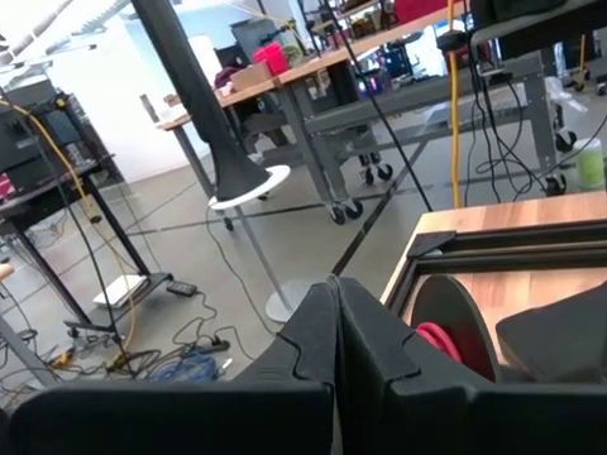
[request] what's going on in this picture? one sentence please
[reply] a dark gripper is in front of a cluttered workshop or lab space, with wooden-topped tables, wheeled stands and lots of cables on a grey floor.
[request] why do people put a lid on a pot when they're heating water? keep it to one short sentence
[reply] a lid traps the heat so the water boils faster.
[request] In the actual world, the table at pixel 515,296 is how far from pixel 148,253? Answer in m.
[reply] 3.5
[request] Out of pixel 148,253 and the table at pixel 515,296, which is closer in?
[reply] table at pixel 515,296
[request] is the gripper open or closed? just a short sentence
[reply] the gripper looks closed, with its fingers together.
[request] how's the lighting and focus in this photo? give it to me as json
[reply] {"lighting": "bright indoor light", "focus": "a bit soft"}
